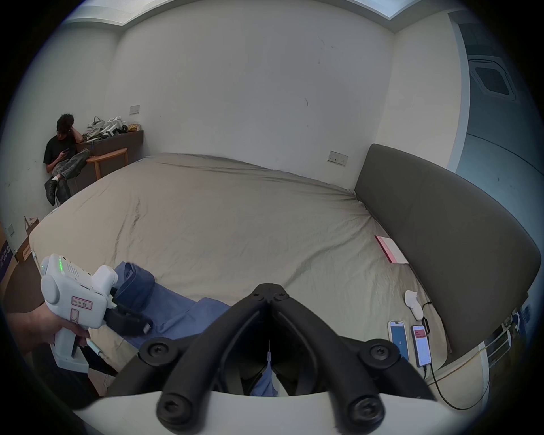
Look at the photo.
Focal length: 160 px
Q: Which one is farther, camera-wise: point (298, 78) or point (206, 151)?
A: point (206, 151)
Q: Can you tell how far point (230, 216) is from the camera, in inches? Digits only.
A: 25.9
Q: Between point (195, 113) and point (381, 196), what's closest to the camera?
A: point (381, 196)
Q: Point (140, 153) — depth, in inches? Digits only.
A: 52.5
Q: How far does the camera sit from point (269, 77), in inches? Digits only.
A: 38.2
